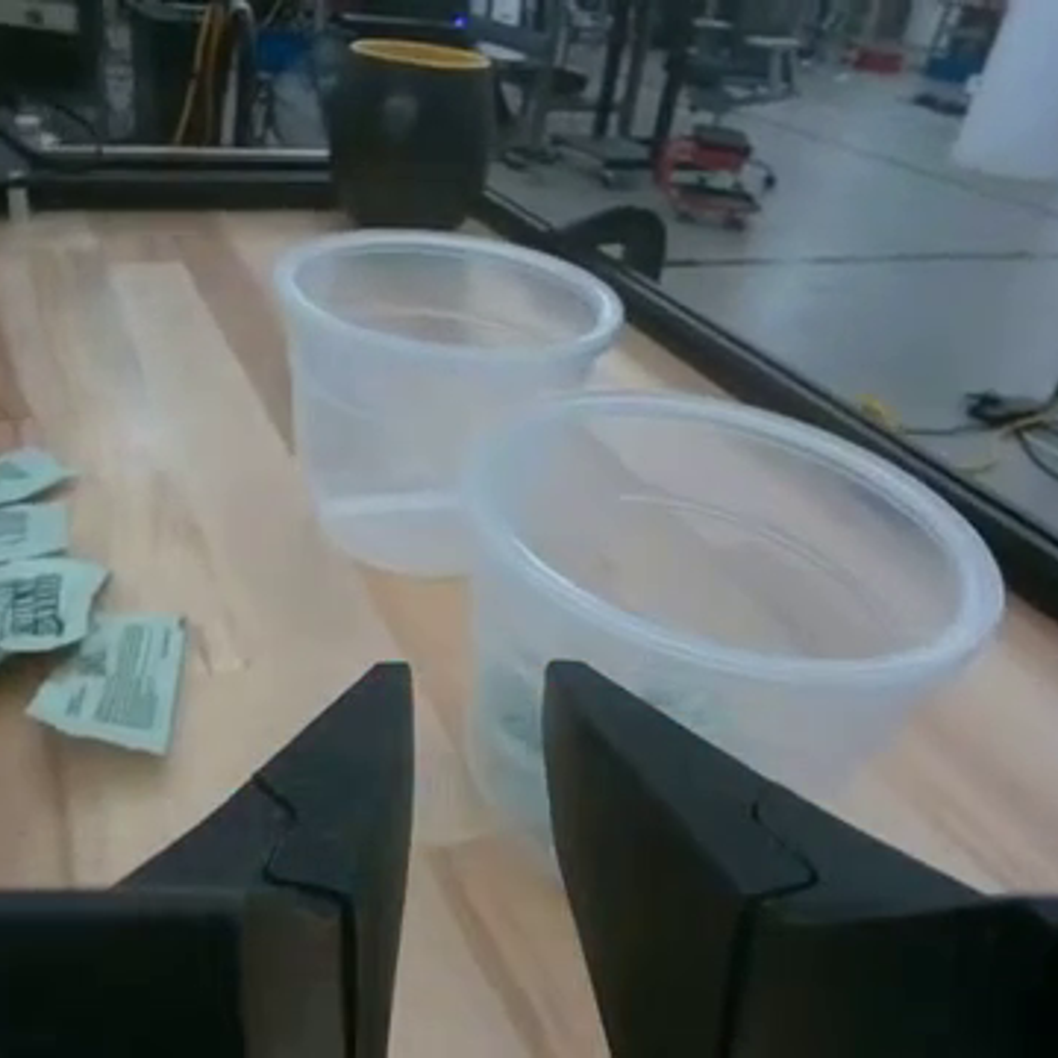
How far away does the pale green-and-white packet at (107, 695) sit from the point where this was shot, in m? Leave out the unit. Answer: 0.255
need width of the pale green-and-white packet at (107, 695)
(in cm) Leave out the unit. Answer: 3.2
